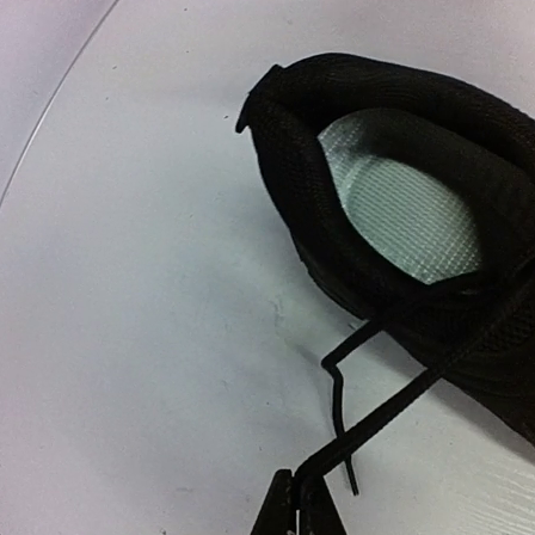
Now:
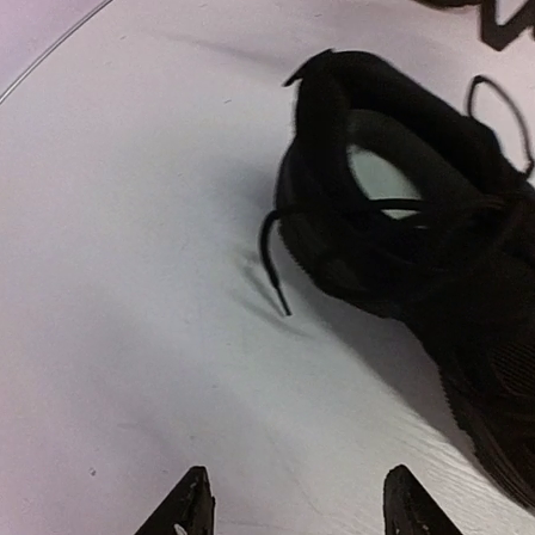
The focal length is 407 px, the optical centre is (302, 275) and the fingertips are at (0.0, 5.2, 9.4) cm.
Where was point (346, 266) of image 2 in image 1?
[388, 333]
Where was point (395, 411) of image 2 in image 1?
[491, 452]
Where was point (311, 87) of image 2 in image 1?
[264, 136]
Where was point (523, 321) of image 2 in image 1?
out of view
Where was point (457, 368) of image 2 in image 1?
out of view
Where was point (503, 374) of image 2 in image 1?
out of view
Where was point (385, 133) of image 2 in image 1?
[394, 135]
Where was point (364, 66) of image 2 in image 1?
[323, 77]
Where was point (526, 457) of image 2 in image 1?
out of view
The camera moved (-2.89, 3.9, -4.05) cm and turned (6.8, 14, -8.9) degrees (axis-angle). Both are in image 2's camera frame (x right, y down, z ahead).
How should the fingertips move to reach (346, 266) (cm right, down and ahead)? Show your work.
Match in image 1: (388, 333)
Lens distortion: small
Without the rotation = (388, 333) rotated by (-6.8, -14, 8.9) degrees = (275, 387)
Disparity in y = 387 - 266 = 121 px
Pixels from centre = 387 - 275 = 112 px
Depth = (focal length * move down - pixels from centre * move ahead) / disparity = (407 * 3.9 - 112 * (-4.05)) / 121 = (1587.3 - (-453.6)) / 121 = 2040.9 / 121 = 16.9 cm
Right of the camera = (x - centre x) * depth / focal length = (346 - 302) * 16.9 / 407 = 1.8 cm
Down from the camera = (y - centre y) * depth / focal length = (266 - 275) * 16.9 / 407 = -0.4 cm
From the fingertips = (right, down, depth) - fingertips = (1.8, -0.4, 16.9) - (0.0, 5.2, 9.4) = (1.8, -5.6, 7.5) cm
Between the fingers? no
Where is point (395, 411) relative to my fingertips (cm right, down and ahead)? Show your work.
Match in image 1: (491, 452)
Lens distortion: too large to triangulate
Depth by eye: about 19.9 cm
Right of the camera: about 4.8 cm
Down from the camera: about 7.0 cm
From the fingertips = (right, down, depth) - fingertips = (4.8, 7.0, 19.9) - (0.0, 5.2, 9.4) = (4.8, 1.8, 10.5) cm
Between the fingers? no
